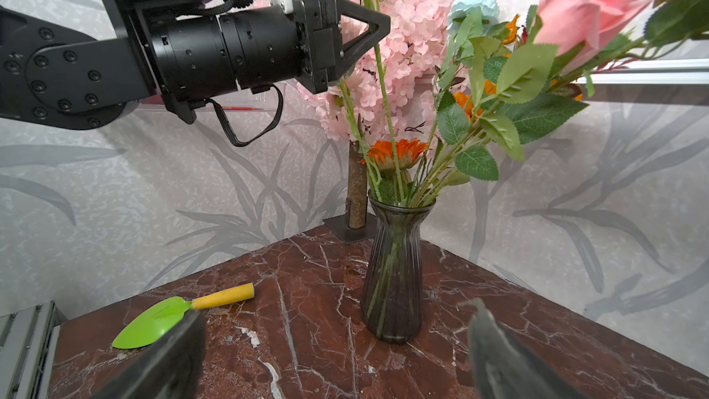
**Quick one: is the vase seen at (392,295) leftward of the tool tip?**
no

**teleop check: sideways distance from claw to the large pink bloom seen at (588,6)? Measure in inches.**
Around 5.7 in to the right.

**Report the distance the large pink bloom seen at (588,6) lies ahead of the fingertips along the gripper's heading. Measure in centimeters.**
Looks like 11.4 cm.

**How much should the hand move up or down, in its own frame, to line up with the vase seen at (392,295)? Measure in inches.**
Shift 9.8 in down.

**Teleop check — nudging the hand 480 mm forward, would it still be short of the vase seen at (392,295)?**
no

